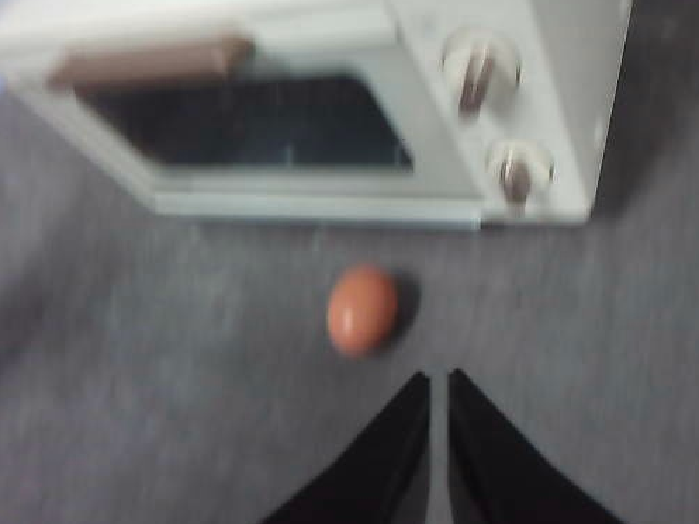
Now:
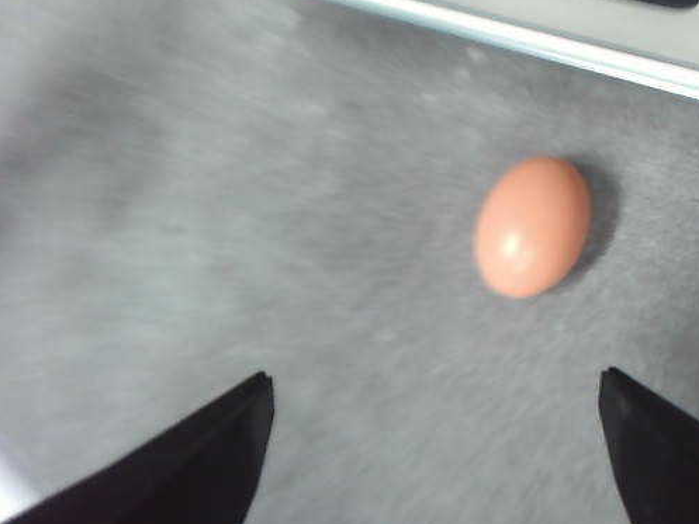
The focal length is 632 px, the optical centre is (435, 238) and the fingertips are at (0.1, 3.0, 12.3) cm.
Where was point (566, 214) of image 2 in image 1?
[381, 298]
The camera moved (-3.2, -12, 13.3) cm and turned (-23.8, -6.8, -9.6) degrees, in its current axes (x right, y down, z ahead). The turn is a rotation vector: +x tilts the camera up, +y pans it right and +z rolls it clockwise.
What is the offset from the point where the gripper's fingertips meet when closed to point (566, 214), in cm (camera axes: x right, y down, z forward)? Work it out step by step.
Same point in image 1: (381, 298)
Lens distortion: small
Corrected for the turn = (381, 298) rotated by (23.8, 6.8, 9.6) degrees = (469, 25)
Shift in y = 25 - 214 = -189 px
Pixels from centre = 25 - 238 = -213 px
Depth = (focal length × move down - pixels from centre × move ahead) / shift = (632 × (-12) - (-213) × 13.3) / (-189) = (-7584 - (-2832.9)) / (-189) = -4751.1 / (-189) = 25.1 cm
Right of the camera = (x - centre x) × depth / focal length = (566 - 435) × 25.1 / 632 = 5.2 cm
Down from the camera = (y - centre y) × depth / focal length = (214 - 238) × 25.1 / 632 = -1.0 cm
From the fingertips = (right, down, depth) - fingertips = (5.2, -1.0, 25.1) - (0.1, 3.0, 12.3) = (5.1, -4.0, 12.8) cm
Is that point where the fingertips would close? no
